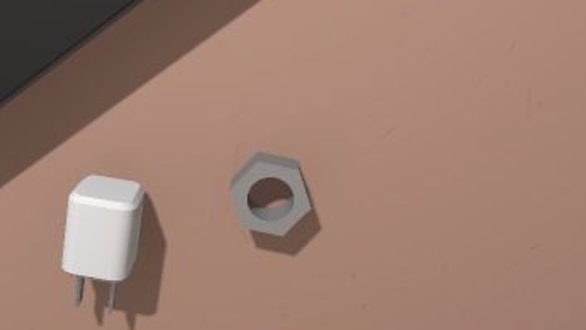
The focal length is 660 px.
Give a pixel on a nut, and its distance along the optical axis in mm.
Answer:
[273, 214], 246 mm

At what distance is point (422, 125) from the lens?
246mm

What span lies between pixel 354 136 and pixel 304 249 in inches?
1.89

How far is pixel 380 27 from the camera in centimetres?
23.5

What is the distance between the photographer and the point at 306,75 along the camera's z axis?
0.783 ft

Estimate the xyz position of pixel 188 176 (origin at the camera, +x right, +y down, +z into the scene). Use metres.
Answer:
(-0.039, 0.004, 0.247)

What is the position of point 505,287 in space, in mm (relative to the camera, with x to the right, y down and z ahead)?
(80, 47, 267)

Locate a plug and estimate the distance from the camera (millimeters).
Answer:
(102, 231), 223 millimeters

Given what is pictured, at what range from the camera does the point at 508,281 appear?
0.27 meters

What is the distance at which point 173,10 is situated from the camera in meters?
0.23

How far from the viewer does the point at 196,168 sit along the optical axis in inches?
9.71

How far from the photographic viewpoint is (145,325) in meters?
0.27

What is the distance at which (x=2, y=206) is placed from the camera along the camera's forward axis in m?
0.25
